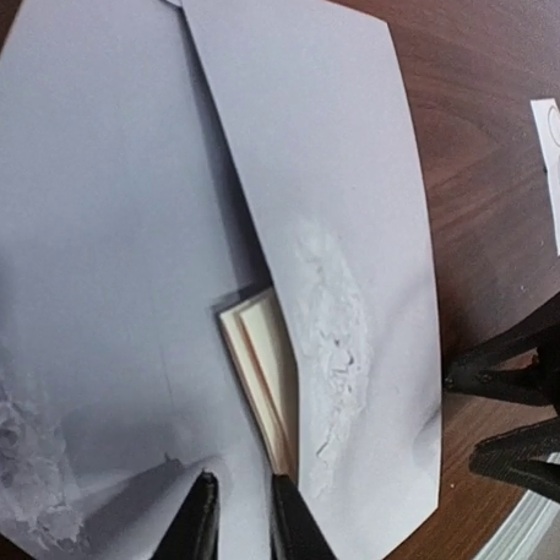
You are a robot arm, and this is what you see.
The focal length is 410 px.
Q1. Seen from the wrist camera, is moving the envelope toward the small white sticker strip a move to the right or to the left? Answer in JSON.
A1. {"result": "right"}

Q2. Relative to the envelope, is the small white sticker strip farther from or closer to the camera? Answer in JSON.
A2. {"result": "farther"}

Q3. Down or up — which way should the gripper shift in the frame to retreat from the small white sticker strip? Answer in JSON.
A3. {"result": "down"}

